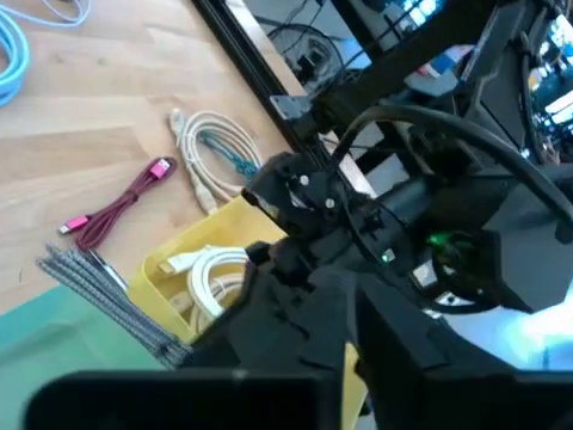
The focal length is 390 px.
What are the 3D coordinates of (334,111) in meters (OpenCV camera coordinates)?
(0.083, -0.176, 0.656)

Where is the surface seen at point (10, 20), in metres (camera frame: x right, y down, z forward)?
(-0.287, -0.202, 0.420)

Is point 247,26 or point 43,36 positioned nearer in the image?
point 43,36

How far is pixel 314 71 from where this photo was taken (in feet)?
6.961

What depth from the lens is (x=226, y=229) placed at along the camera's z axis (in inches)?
19.16

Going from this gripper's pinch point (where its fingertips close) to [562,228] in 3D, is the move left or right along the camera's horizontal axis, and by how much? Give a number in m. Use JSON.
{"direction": "right", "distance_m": 0.124}

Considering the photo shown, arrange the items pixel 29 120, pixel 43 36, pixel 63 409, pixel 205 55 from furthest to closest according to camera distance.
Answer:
pixel 205 55 → pixel 43 36 → pixel 29 120 → pixel 63 409

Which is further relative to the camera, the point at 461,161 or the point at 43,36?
the point at 43,36

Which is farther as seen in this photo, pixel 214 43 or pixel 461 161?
pixel 214 43

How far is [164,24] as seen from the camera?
0.645 metres

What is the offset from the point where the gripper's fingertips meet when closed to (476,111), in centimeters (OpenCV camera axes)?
(11.6, -9.2, 15.4)

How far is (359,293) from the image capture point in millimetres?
94

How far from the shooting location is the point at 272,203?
0.720 ft

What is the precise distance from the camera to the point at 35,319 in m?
0.318

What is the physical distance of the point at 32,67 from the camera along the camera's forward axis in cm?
44.1

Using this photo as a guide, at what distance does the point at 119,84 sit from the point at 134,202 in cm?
18.3

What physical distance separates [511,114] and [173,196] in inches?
14.41

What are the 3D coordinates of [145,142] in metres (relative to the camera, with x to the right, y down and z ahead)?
(-0.174, -0.089, 0.489)

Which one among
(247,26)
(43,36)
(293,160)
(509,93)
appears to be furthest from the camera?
(247,26)

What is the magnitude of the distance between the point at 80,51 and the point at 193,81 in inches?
6.47

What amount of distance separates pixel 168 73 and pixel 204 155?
0.150 metres

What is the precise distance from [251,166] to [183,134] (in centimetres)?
10.5

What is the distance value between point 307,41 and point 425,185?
2.177 metres

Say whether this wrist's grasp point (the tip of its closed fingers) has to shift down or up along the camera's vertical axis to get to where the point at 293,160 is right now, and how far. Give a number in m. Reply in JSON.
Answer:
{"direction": "up", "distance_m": 0.051}

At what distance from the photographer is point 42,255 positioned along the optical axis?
13.67 inches

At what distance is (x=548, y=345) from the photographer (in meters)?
3.590

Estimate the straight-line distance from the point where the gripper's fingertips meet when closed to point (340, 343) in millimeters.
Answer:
43
